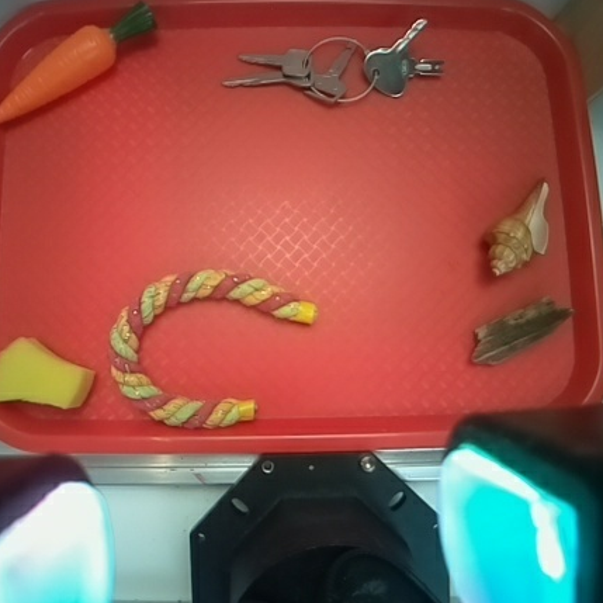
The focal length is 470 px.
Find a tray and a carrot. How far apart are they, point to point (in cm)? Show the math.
Tray: pixel (412, 187), depth ≈ 30.8 cm
Carrot: pixel (62, 69), depth ≈ 29.7 cm
Offset in the image plane ≈ 24.6 cm
Depth offset = 30.8 − 29.7 = 1.1 cm
Total distance = √(offset in the image plane² + depth offset²) = √(24.6² + 1.1²) = 24.6 cm
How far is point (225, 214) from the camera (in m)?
0.305
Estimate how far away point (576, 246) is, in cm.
30.1
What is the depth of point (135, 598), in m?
0.295
